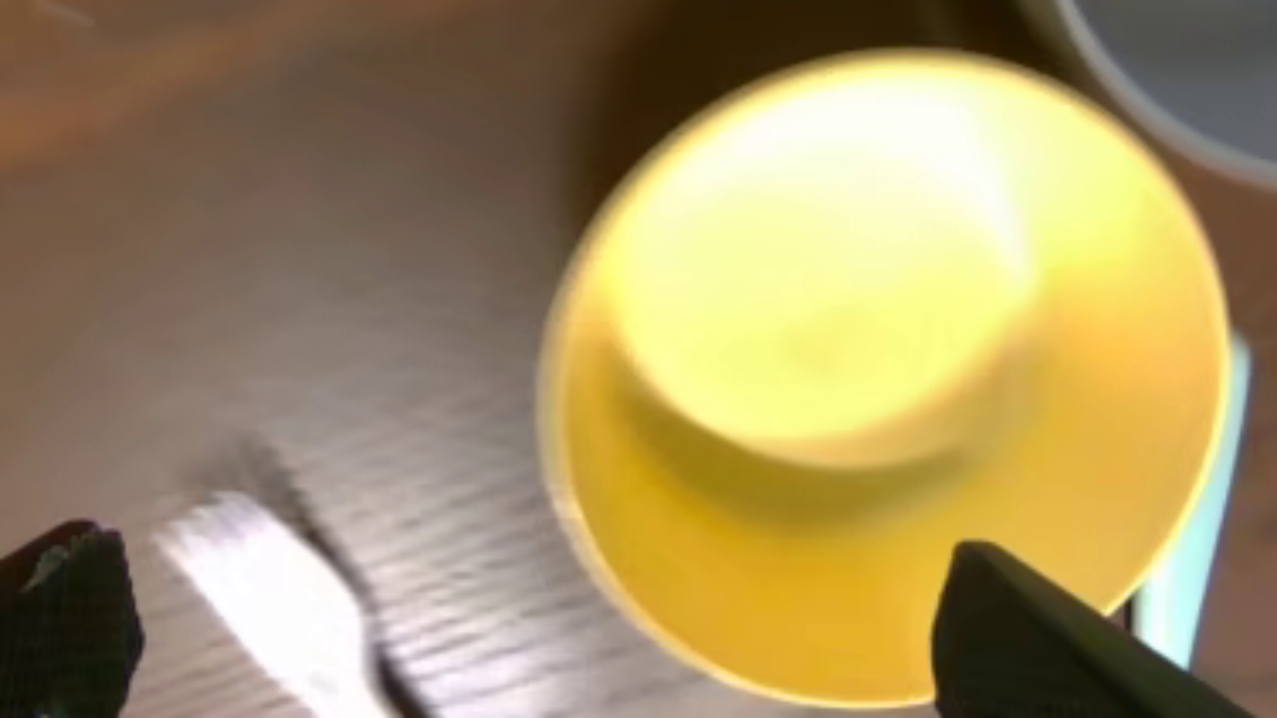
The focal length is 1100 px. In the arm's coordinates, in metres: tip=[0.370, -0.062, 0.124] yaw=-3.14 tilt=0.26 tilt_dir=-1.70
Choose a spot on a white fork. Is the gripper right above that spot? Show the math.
White fork: pixel (282, 601)
Spot straight below the gripper: (498, 279)
Offset right in the image ≈ -0.047 m
Offset up in the image ≈ -0.073 m
Image right, in the arm's axes = (cos(yaw), sin(yaw)) = (cos(-3.14), sin(-3.14)) = (-1.000, -0.002)
Image up, in the arm's axes = (-sin(yaw), cos(yaw)) = (0.002, -1.000)
Move = offset right · image right + offset up · image up = -0.047 · (-1.000, -0.002) + (-0.073) · (0.002, -1.000) = (0.047, 0.073) m
New position = tip + move = (0.370, -0.062) + (0.047, 0.073) = (0.417, 0.011) m
Length of the move = √(0.047² + 0.073²) = 0.087 m
Lined up (within 0.02 m)? 0.087 ≥ 0.02, so no
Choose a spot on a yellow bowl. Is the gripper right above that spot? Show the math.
Yellow bowl: pixel (767, 526)
Spot straight below the gripper: (498, 279)
Offset right in the image ≈ 0.057 m
Offset up in the image ≈ -0.052 m
Image right, in the arm's axes = (cos(yaw), sin(yaw)) = (cos(-3.14), sin(-3.14)) = (-1.000, -0.002)
Image up, in the arm's axes = (-sin(yaw), cos(yaw)) = (0.002, -1.000)
Move = offset right · image right + offset up · image up = 0.057 · (-1.000, -0.002) + (-0.052) · (0.002, -1.000) = (-0.057, 0.052) m
New position = tip + move = (0.370, -0.062) + (-0.057, 0.052) = (0.313, -0.010) m
Length of the move = √((-0.057)² + 0.052²) = 0.077 m
Lined up (within 0.02 m)? 0.077 ≥ 0.02, so no
